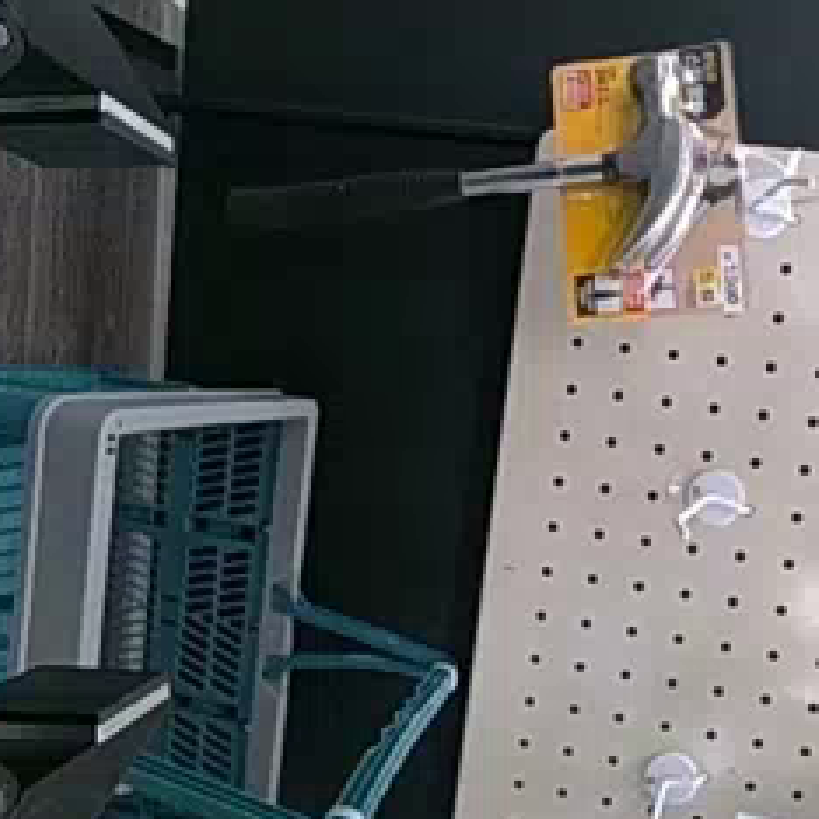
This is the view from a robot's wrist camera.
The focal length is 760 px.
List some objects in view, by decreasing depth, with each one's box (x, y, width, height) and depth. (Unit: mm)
white pegboard hook: [668, 469, 84, 73]; 456 mm
white pegboard hook: [742, 147, 74, 91]; 381 mm
hammer with black handle: [228, 52, 482, 218]; 353 mm

